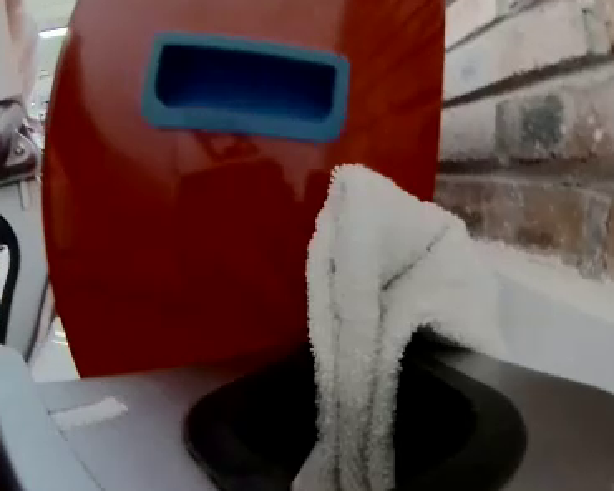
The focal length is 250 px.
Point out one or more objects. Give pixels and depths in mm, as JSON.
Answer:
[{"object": "white cloth", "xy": [367, 296], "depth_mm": 80}]

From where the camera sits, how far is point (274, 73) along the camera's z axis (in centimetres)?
8.6

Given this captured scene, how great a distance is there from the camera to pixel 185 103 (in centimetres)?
8.5

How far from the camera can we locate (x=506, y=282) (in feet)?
0.401

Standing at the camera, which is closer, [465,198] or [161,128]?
[161,128]

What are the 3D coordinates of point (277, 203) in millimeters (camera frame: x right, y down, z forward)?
(-12, -17, 100)

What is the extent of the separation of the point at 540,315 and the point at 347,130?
0.459ft

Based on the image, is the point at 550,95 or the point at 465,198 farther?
the point at 465,198

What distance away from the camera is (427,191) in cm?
11.0

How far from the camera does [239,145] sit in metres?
0.092

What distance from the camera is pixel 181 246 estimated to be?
99 millimetres

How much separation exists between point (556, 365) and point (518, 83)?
0.185 m

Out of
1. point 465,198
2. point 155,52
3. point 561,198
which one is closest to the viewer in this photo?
point 155,52

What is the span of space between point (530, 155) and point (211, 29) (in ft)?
0.629

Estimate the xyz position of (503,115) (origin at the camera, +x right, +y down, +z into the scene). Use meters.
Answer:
(0.142, -0.095, 0.132)

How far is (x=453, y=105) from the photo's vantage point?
0.186m

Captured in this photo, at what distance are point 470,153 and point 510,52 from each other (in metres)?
0.089

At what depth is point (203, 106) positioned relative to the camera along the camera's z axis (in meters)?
0.086
